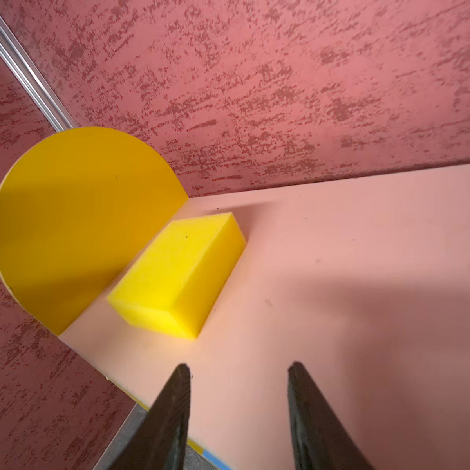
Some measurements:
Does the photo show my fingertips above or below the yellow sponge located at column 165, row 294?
The fingertips appear below the yellow sponge located at column 165, row 294 in the photo.

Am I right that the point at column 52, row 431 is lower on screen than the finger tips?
Yes.

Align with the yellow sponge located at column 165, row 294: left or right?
Compared with the jaws, the yellow sponge located at column 165, row 294 is off to the left.

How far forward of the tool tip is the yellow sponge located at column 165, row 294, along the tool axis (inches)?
In the pointing direction, the distance still to close between the jaws and the yellow sponge located at column 165, row 294 is 2.6 inches.

